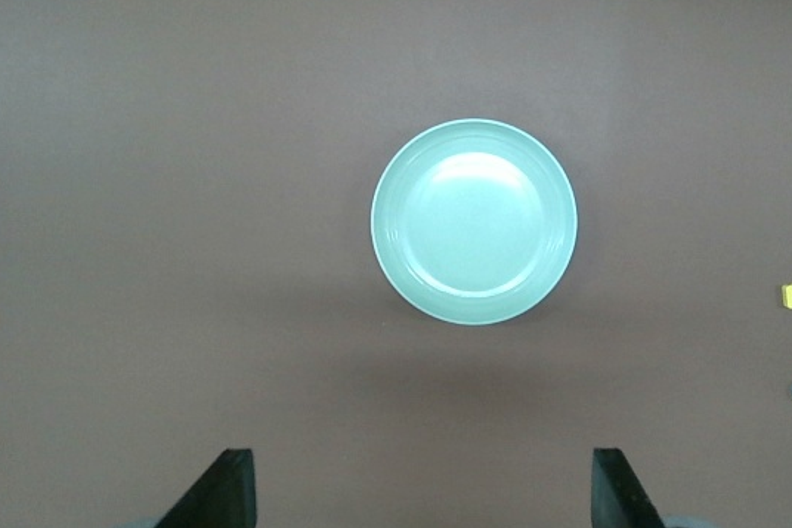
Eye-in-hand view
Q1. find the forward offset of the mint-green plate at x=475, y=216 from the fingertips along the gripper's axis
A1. That'd be 411 mm.

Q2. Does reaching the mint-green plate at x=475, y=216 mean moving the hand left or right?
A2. Right, I think.

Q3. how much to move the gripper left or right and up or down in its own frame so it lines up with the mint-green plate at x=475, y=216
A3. The gripper should go 23 mm right and 54 mm up.

